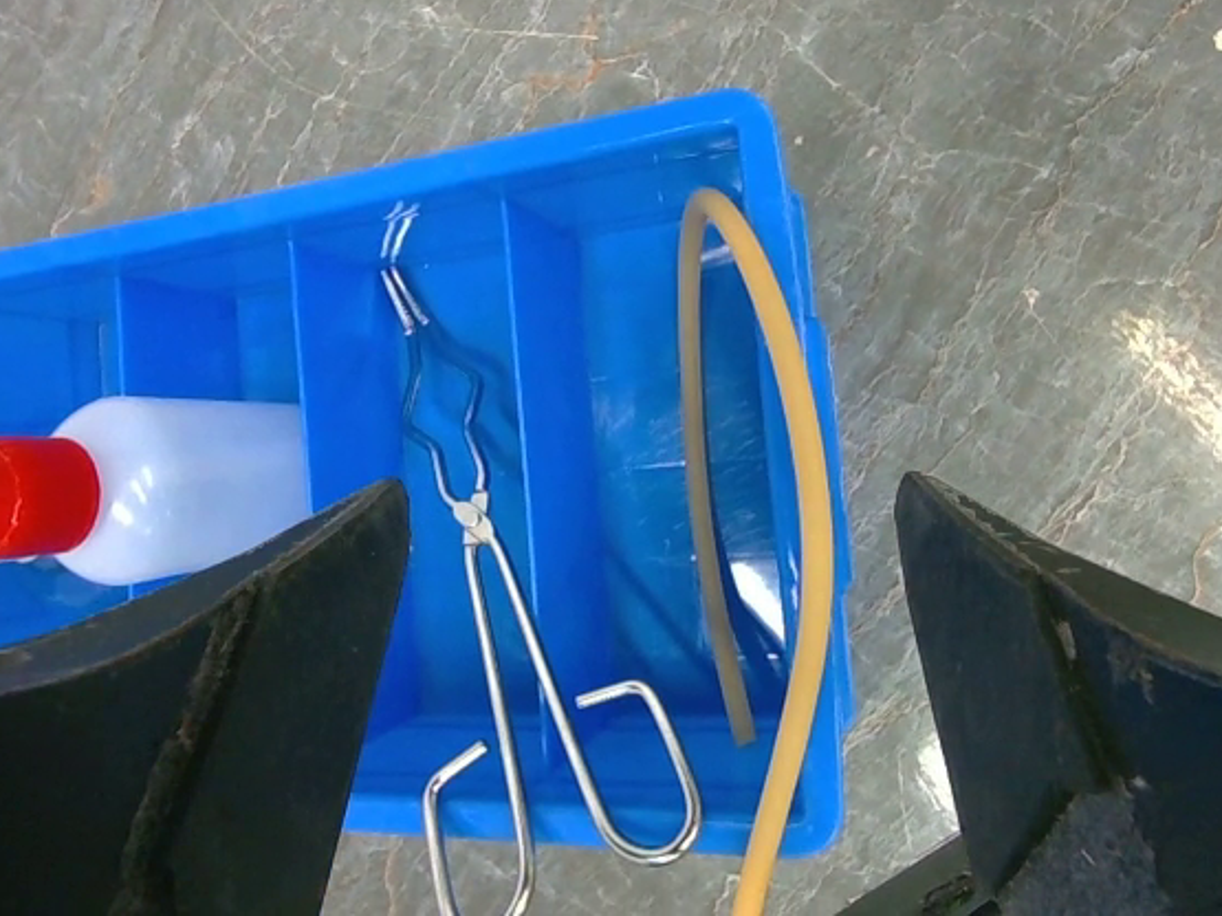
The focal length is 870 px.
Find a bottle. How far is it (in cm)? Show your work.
Position in the image: (148, 487)
Edge pixels: (127, 397), (127, 582)
Size in pixels = 582 - 397 = 185 px
Actual size ~ 5.6 cm
Depth = focal length * actual size / size in pixels = 870 * 5.6 / 185 = 26.3 cm
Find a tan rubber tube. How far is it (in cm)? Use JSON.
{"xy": [705, 210], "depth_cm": 23.6}
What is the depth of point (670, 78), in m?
0.33
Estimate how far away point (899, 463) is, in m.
0.29
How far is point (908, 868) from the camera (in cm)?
28.8
